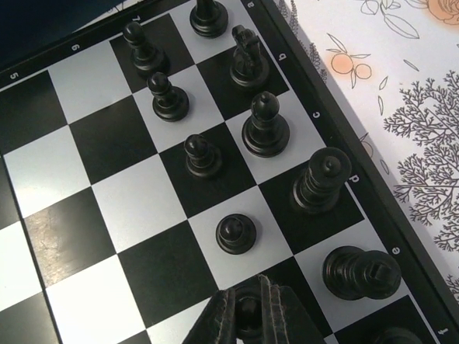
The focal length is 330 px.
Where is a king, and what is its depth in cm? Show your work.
Location: (360, 272)
Edge pixels: (361, 249), (361, 298)
Apparent size = 298 - 249 = 49 px
Real size ≈ 1.4 cm
Distance = focal length × real size / apparent size = 330 × 1.4 / 49 = 9.4 cm
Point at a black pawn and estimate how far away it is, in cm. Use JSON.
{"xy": [248, 310], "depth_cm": 9.4}
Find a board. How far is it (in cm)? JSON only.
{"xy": [57, 232], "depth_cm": 13.7}
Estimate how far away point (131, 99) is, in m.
0.149
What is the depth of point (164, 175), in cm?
14.0
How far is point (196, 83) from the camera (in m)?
0.149
